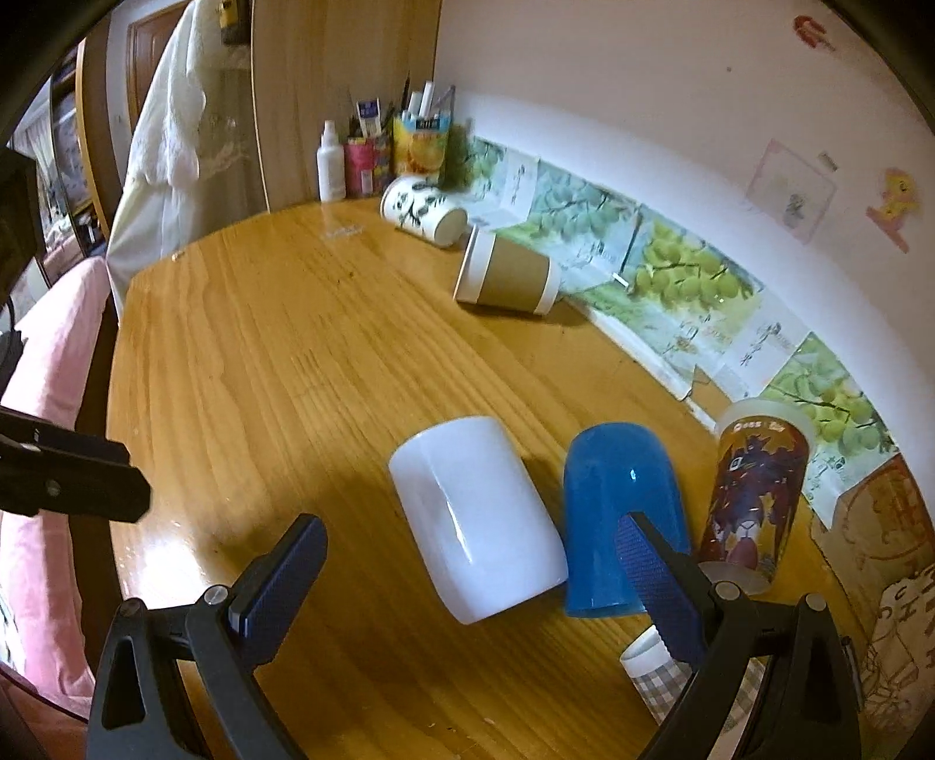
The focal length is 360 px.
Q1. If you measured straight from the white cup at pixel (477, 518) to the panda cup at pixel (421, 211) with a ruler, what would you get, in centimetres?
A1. around 33.0 centimetres

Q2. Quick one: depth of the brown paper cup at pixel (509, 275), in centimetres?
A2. around 27.4 centimetres

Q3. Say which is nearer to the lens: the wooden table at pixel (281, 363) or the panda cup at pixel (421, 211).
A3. the wooden table

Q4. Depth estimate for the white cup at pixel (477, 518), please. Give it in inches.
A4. around 5.9 inches

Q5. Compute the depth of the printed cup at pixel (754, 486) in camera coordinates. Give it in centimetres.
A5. around 16.3 centimetres

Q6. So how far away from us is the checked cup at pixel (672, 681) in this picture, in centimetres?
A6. around 10.7 centimetres

